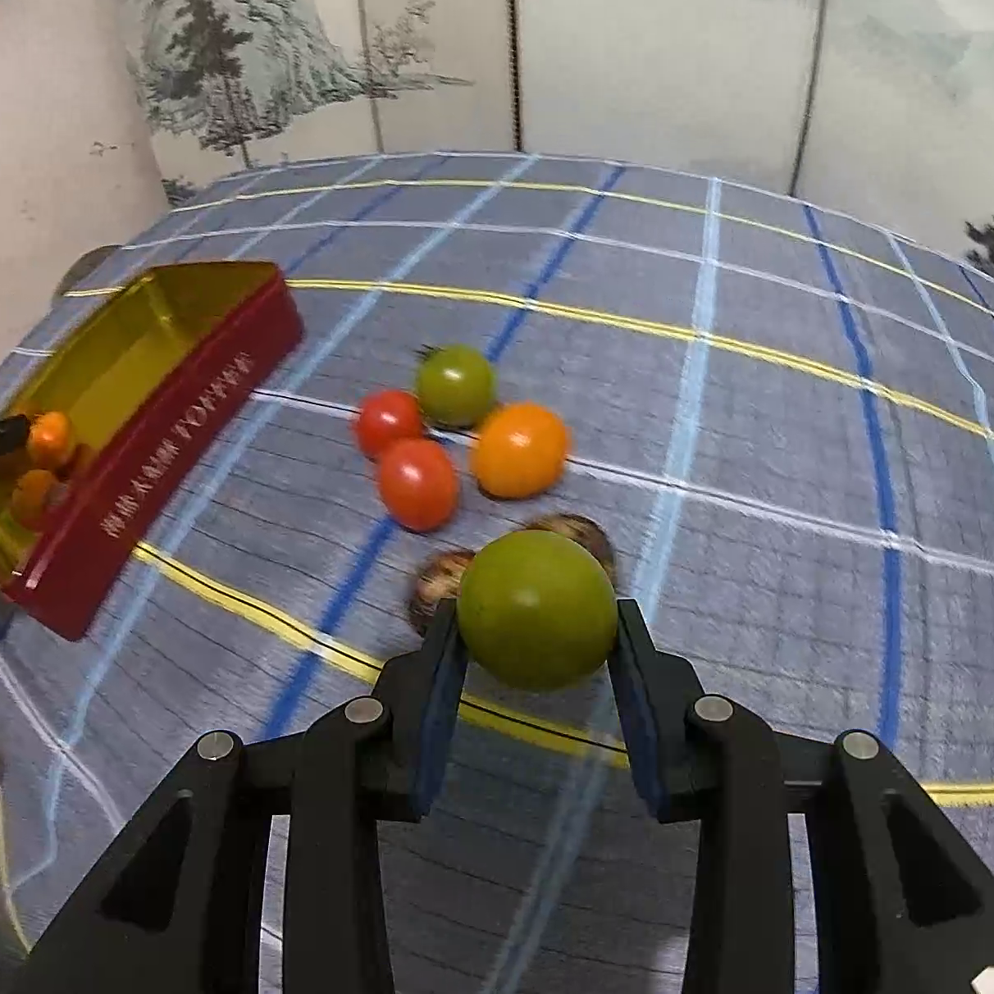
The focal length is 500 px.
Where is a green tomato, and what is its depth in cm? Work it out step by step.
Pixel: (455, 384)
Endpoints: (411, 388), (497, 385)
Apparent span = sqrt((497 - 411)**2 + (388 - 385)**2) = 86 px
Real span ~ 3.7 cm
Distance from the camera = focal length * real span / apparent span = 500 * 3.7 / 86 = 21.5 cm
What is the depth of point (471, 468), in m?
0.194
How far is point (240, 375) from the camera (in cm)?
23.6
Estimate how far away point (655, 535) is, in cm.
19.1
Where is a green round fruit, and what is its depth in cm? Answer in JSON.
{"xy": [535, 622], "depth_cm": 9.8}
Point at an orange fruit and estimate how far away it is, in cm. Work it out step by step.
Pixel: (521, 449)
Endpoints: (507, 500), (531, 403)
Apparent span = sqrt((531 - 507)**2 + (500 - 403)**2) = 100 px
Real span ~ 3.8 cm
Distance from the camera = focal length * real span / apparent span = 500 * 3.8 / 100 = 19.0 cm
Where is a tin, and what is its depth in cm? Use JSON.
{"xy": [154, 453], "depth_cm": 19.2}
